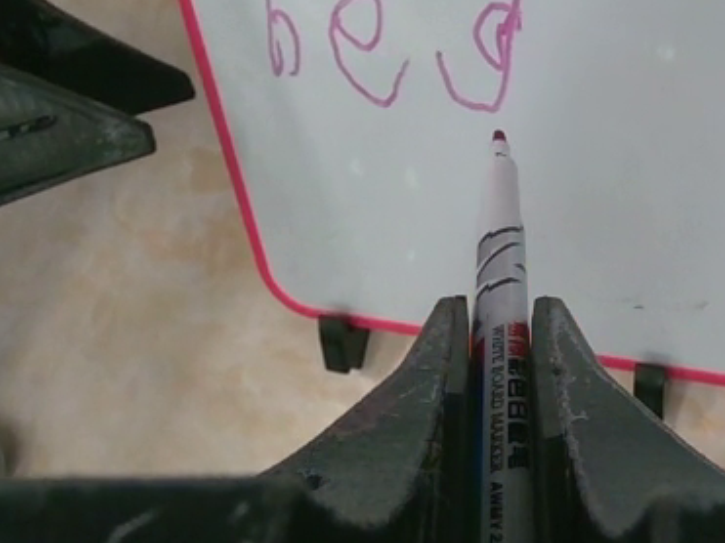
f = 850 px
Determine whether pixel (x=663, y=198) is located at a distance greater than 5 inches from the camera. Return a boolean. true
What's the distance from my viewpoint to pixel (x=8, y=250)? 22.1 inches
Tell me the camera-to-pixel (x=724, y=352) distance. 12.9 inches
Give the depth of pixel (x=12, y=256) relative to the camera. 22.0 inches
